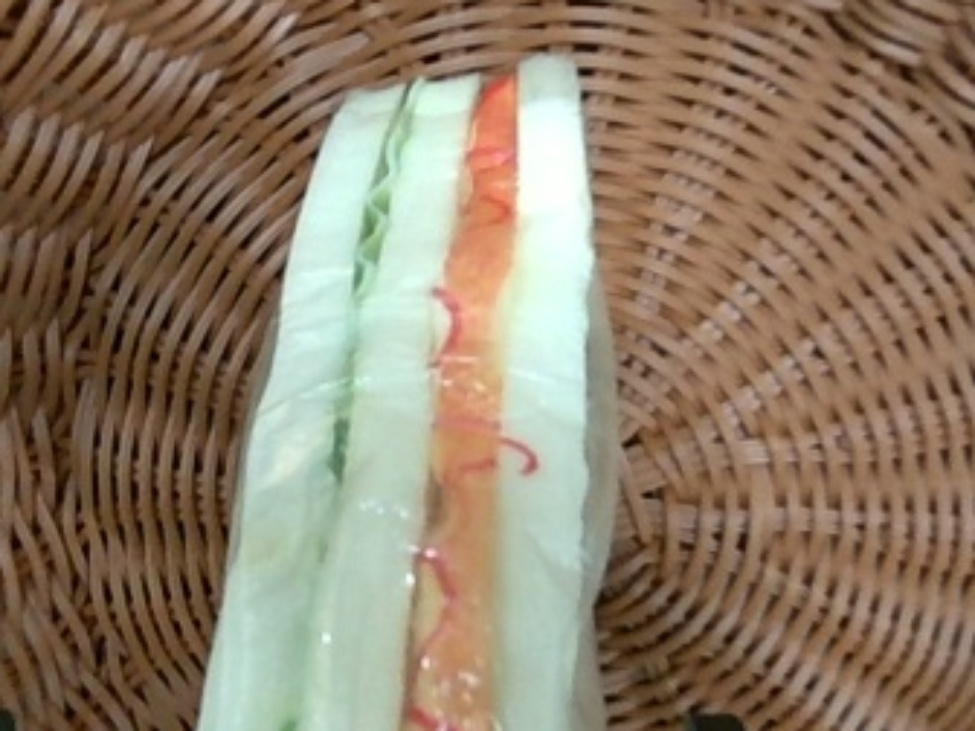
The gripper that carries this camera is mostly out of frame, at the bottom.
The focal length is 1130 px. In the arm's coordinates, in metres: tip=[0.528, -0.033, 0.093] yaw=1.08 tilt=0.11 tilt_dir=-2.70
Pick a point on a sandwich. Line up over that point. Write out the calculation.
Sandwich: pixel (413, 561)
Where the gripper would land: (359, 729)
Error right in the image ~ 0.010 m
Error up in the image ~ 0.029 m
Image right, in the arm's axes = (cos(yaw), sin(yaw)) = (cos(1.08), sin(1.08)) = (0.471, 0.882)
Image up, in the arm's axes = (-sin(yaw), cos(yaw)) = (-0.882, 0.471)
Move = error right * image right + error up * image up = 0.010 * (0.471, 0.882) + 0.029 * (-0.882, 0.471) = (-0.021, 0.022) m
Target = tip + move = (0.528, -0.033) + (-0.021, 0.022) = (0.507, -0.011) m
Length of the move = sqrt((-0.021)**2 + 0.022**2) = 0.030 m
Already lined up (within 0.02 m)? 0.030 >= 0.02, so no
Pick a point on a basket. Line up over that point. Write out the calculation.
Basket: pixel (956, 94)
Where the gripper would land: (359, 729)
Error right in the image ~ 0.107 m
Error up in the image ~ 0.099 m
Image right, in the arm's axes = (cos(yaw), sin(yaw)) = (cos(1.08), sin(1.08)) = (0.471, 0.882)
Image up, in the arm's axes = (-sin(yaw), cos(yaw)) = (-0.882, 0.471)
Move = error right * image right + error up * image up = 0.107 * (0.471, 0.882) + 0.099 * (-0.882, 0.471) = (-0.037, 0.141) m
Target = tip + move = (0.528, -0.033) + (-0.037, 0.141) = (0.491, 0.108) m
Length of the move = sqrt((-0.037)**2 + 0.141**2) = 0.146 m
Already lined up (within 0.02 m)? 0.146 >= 0.02, so no
